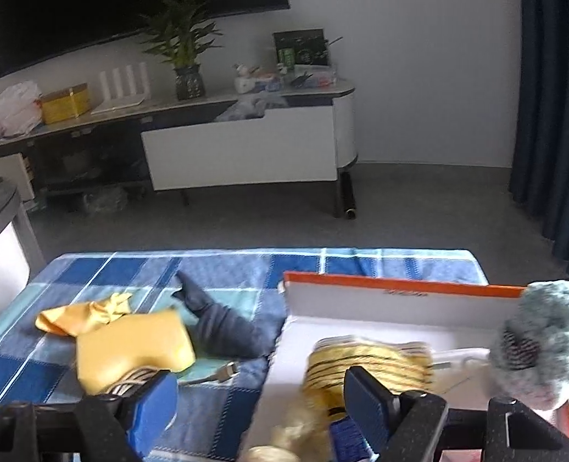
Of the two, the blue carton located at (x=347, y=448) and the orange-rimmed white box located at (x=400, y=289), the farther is the orange-rimmed white box.
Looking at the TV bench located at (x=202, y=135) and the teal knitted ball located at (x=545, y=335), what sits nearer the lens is the teal knitted ball.
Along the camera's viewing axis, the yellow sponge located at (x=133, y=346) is 32.0 cm out.
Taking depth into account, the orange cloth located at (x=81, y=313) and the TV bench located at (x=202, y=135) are 90.3 cm apart.
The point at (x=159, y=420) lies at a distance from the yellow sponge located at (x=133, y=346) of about 24.0 cm.
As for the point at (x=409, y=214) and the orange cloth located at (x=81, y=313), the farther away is the point at (x=409, y=214).
